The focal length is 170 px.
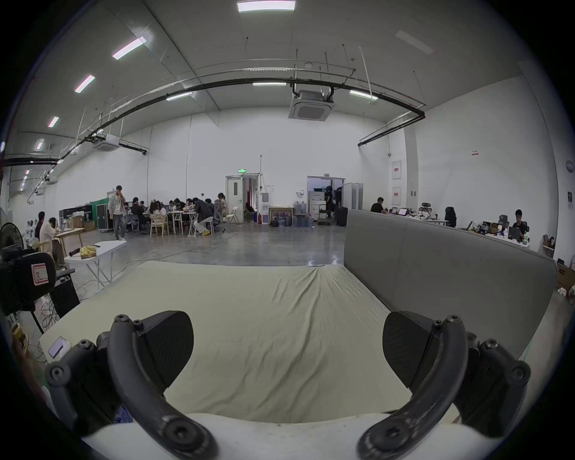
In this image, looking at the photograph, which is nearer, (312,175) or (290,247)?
(290,247)

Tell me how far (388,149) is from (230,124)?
24.268 ft

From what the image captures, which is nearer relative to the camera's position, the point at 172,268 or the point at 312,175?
the point at 172,268

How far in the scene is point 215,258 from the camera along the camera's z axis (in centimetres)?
296.5

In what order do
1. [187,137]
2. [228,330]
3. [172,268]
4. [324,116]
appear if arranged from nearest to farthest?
1. [228,330]
2. [172,268]
3. [324,116]
4. [187,137]

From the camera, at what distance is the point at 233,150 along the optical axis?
638.2 cm

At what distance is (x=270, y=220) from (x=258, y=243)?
271.4 cm

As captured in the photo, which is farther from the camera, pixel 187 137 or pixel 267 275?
pixel 187 137

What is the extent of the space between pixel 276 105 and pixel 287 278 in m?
7.423

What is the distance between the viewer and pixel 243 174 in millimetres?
6584

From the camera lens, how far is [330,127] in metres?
6.430

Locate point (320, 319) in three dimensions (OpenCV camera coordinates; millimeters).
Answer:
(164, 445, 771)

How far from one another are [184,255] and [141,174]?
681.4 centimetres

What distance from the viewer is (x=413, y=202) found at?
5.970m

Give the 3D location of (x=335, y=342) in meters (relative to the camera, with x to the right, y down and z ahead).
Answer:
(0.204, 0.479, 0.606)

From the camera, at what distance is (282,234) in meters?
5.165

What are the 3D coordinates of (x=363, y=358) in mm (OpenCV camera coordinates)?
(297, 502, 499)

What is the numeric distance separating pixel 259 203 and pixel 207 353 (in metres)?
6.454

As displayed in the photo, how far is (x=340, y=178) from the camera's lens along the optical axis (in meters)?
6.866

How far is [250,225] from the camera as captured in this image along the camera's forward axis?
21.881 ft

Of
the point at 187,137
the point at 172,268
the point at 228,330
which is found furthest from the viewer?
the point at 187,137

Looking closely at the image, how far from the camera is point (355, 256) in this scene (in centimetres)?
124.0

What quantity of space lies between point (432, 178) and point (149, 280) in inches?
327.61
